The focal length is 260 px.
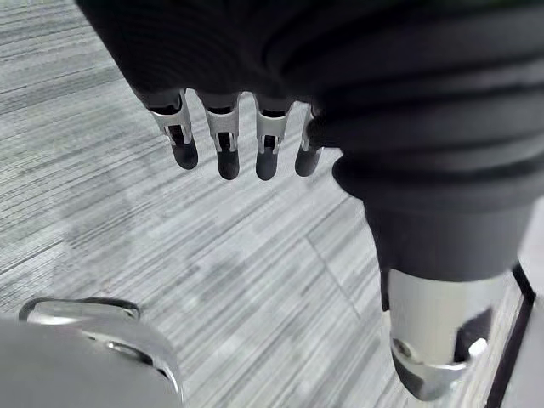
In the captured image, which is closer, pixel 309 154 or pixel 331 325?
pixel 309 154

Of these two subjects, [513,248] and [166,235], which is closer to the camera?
[513,248]

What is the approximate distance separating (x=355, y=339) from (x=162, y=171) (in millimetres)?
686

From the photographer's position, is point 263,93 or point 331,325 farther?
point 331,325

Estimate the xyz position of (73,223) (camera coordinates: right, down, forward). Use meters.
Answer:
(-0.382, 0.021, 0.482)

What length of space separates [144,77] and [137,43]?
0.047ft

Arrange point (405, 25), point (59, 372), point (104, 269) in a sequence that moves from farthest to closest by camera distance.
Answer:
point (104, 269), point (59, 372), point (405, 25)

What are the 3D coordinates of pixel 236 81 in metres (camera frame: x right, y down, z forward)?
(-0.012, -0.037, 0.074)

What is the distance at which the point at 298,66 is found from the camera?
0.184 ft

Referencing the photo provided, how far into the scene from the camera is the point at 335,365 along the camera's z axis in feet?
2.269

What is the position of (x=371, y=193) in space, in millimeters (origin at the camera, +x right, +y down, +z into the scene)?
(25, -5, 69)

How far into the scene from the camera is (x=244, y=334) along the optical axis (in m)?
0.591

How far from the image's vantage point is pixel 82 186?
0.500 m

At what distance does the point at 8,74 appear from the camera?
480mm

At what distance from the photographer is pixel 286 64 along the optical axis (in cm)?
5.8

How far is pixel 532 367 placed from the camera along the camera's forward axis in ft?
3.322

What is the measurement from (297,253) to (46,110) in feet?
2.052

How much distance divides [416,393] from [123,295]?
55.0 centimetres

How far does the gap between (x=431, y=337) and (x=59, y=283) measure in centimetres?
58.4

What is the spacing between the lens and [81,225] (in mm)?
488

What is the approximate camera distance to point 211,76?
0.073 m

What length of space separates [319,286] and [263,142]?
25.12 inches

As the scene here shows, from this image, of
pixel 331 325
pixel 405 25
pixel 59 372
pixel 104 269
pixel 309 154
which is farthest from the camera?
pixel 331 325
